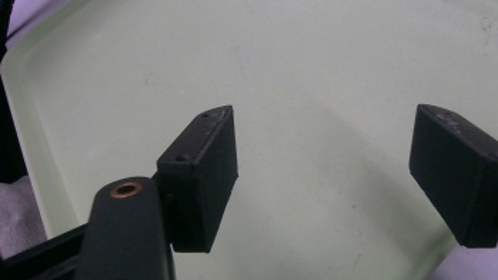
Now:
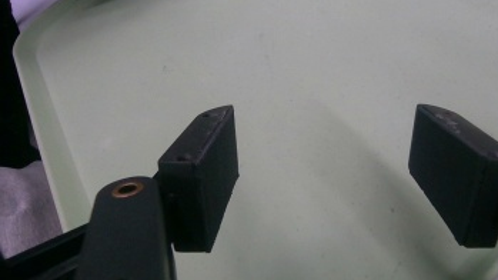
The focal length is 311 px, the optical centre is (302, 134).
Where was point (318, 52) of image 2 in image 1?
[289, 62]
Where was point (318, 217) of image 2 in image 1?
[288, 216]
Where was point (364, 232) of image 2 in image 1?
[329, 227]
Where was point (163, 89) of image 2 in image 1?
[145, 101]
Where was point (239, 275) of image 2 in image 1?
[214, 273]
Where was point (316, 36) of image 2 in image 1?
[287, 47]
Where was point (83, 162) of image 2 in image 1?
[69, 174]
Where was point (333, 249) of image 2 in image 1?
[300, 244]
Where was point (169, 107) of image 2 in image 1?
[150, 119]
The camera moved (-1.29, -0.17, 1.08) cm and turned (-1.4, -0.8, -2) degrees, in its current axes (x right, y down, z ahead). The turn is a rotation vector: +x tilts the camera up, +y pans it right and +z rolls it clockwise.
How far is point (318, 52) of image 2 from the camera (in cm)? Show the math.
In image 1: (289, 62)
Lens distortion: small
Without the rotation = (289, 62) rotated by (1.4, 0.8, 2) degrees = (296, 54)
Disparity in x = 296 - 318 = -22 px
Pixels from centre = 296 - 302 = -6 px
Depth = (focal length * move right - pixels from centre * move ahead) / disparity = (311 * (-1.29) - (-6) * 1.08) / (-22) = (-401.19 - (-6.48)) / (-22) = -394.71 / (-22) = 17.9 cm
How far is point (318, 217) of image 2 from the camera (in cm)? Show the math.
In image 1: (288, 216)
Lens distortion: small
Without the rotation = (288, 216) rotated by (1.4, 0.8, 2) degrees = (290, 207)
Disparity in x = 290 - 318 = -28 px
Pixels from centre = 290 - 302 = -12 px
Depth = (focal length * move right - pixels from centre * move ahead) / disparity = (311 * (-1.29) - (-12) * 1.08) / (-28) = (-401.19 - (-12.96)) / (-28) = -388.23 / (-28) = 13.9 cm
